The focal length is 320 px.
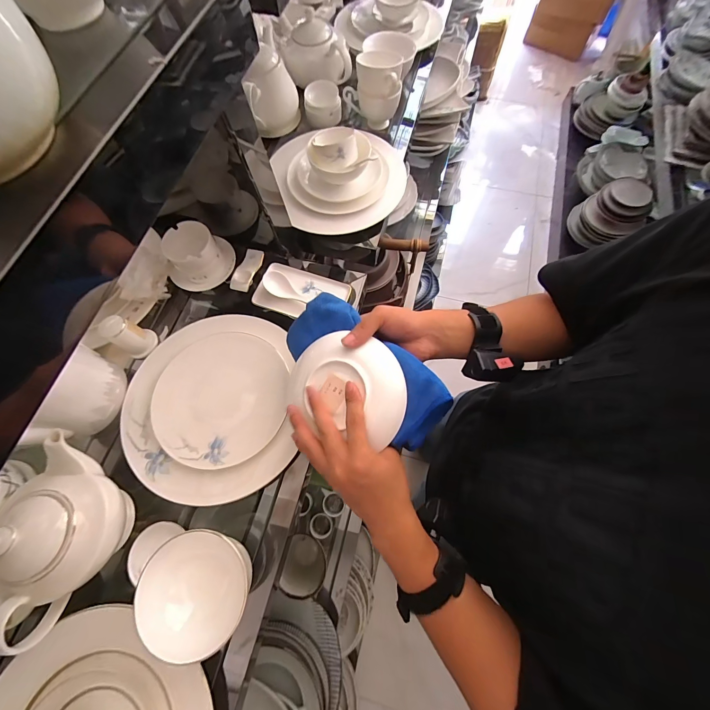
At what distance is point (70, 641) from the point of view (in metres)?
0.40

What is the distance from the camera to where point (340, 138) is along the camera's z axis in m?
0.53

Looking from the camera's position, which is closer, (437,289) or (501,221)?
(437,289)

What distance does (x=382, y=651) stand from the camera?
46.64 inches

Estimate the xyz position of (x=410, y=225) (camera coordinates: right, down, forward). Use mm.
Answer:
(273, -635, 1560)

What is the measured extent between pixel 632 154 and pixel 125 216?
2.64 meters

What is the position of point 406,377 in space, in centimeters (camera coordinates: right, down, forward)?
(5.5, 2.3, 33.8)

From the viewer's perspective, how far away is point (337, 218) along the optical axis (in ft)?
1.86

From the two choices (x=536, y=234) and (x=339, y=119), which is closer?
(x=339, y=119)

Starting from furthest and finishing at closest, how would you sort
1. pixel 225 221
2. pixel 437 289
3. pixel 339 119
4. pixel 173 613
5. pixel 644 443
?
pixel 437 289 > pixel 339 119 > pixel 225 221 > pixel 173 613 > pixel 644 443

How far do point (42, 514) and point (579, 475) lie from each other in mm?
522

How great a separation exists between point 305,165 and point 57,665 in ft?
2.56

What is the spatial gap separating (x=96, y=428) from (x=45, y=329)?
0.15 metres

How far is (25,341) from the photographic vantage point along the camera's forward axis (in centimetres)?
36.4

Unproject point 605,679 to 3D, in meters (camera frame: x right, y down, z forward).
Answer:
(0.148, 0.191, 0.187)

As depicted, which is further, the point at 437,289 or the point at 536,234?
the point at 536,234

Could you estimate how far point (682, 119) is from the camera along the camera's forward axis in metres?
1.24

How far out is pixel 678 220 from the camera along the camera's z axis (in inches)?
10.15

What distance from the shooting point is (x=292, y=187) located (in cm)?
57.3

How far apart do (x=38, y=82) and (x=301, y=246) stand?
46.4cm

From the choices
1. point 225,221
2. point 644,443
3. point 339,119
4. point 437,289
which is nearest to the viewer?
point 644,443

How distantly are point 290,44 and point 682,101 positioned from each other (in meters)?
1.60

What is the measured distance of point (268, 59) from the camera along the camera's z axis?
1.924ft
